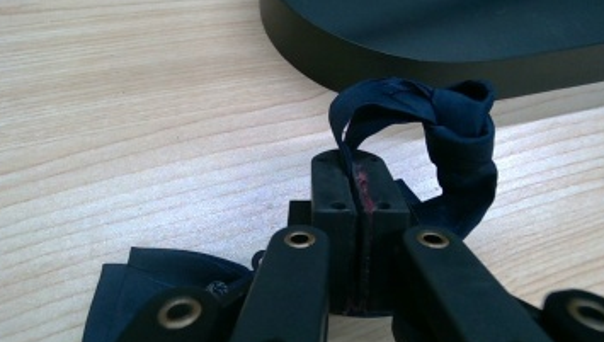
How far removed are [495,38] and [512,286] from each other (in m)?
0.132

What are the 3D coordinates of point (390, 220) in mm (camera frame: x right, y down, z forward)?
(19, 11, 79)

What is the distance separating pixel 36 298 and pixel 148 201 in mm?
44

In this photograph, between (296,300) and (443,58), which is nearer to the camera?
(296,300)

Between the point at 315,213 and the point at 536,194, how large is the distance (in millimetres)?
113

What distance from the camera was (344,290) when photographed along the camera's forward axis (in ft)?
0.271

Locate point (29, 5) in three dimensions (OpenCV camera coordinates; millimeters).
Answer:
(-141, -86, 190)

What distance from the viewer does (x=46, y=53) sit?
0.174 m

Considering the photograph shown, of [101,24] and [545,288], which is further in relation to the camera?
[101,24]

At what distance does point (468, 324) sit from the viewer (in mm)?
52

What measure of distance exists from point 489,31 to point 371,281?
0.173m

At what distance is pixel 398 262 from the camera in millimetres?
75

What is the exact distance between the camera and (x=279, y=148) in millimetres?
152

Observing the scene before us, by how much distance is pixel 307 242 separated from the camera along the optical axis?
0.073 metres

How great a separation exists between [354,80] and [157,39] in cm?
10.1

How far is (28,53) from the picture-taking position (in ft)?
0.568

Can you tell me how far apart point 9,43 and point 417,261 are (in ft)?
0.687

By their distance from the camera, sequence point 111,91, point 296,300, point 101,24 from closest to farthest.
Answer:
1. point 296,300
2. point 111,91
3. point 101,24

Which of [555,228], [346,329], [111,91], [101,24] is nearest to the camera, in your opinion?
[346,329]

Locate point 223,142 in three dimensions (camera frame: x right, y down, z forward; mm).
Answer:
(-32, -12, 153)

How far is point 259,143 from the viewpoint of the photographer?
0.502 ft

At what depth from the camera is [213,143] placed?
152 mm

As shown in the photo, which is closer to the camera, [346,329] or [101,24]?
[346,329]
